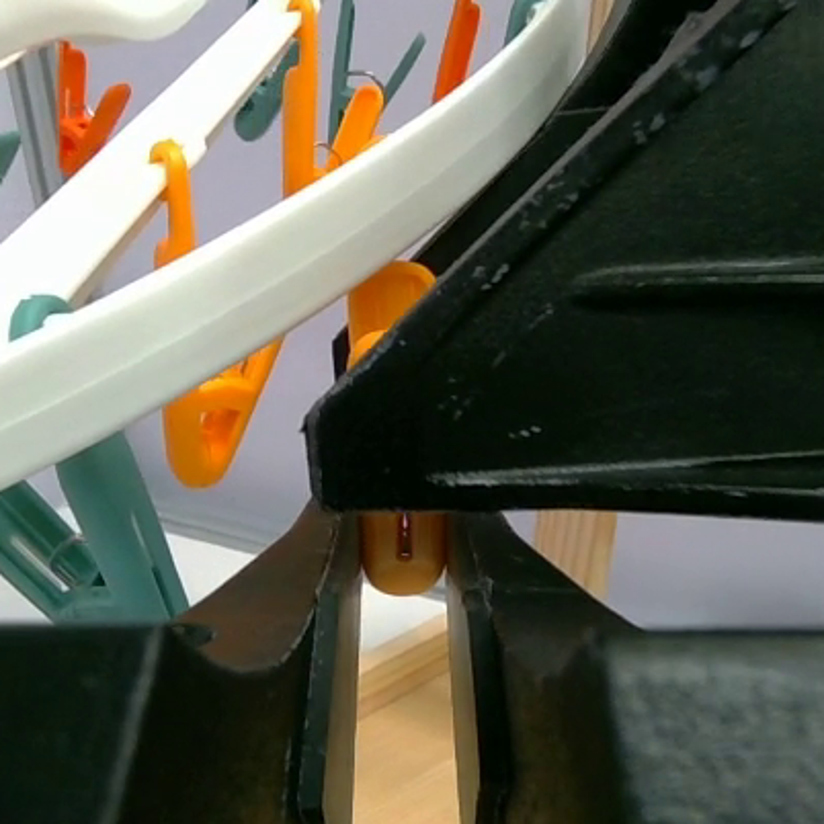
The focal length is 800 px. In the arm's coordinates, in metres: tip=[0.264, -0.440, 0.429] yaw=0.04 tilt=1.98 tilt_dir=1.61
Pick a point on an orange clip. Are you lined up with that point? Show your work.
Orange clip: pixel (400, 550)
Going straight down, the gripper lands at: (413, 492)
Error right in the picture ≈ -0.001 m
Error up in the picture ≈ -0.026 m
Picture right, in the arm's axes = (cos(yaw), sin(yaw)) = (cos(0.04), sin(0.04)) = (0.999, 0.040)
Picture up, in the arm's axes = (-sin(yaw), cos(yaw)) = (-0.040, 0.999)
Move = error right × picture right + error up × picture up = -0.001 × (0.999, 0.040) + (-0.026) × (-0.040, 0.999) = (0.000, -0.026) m
Goal = tip + move = (0.264, -0.440) + (0.000, -0.026) = (0.264, -0.466) m
Distance to move = √(0.000² + (-0.026)²) = 0.026 m
Lined up (within 0.02 m)? 0.026 ≥ 0.02, so no
